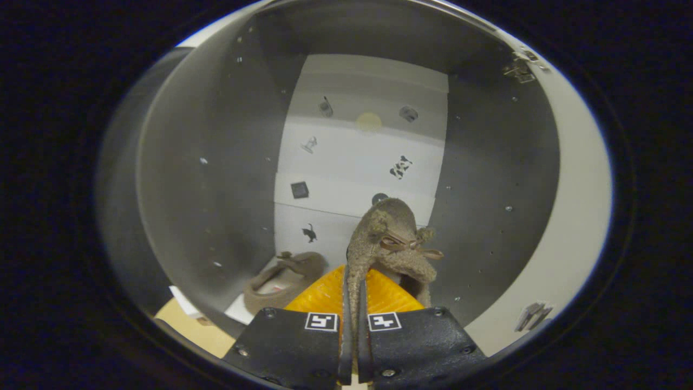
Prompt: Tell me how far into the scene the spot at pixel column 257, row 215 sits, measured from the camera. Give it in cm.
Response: The depth is 31.7cm.

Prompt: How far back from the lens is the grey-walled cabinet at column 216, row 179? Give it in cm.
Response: The camera is 19.1cm from the grey-walled cabinet at column 216, row 179.

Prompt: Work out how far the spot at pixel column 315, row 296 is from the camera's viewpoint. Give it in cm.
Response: The depth is 9.5cm.

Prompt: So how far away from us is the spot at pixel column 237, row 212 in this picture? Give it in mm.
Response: Looks like 254mm.

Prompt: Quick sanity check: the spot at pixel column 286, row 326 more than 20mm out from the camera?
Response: yes

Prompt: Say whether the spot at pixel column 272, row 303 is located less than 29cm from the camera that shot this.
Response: yes

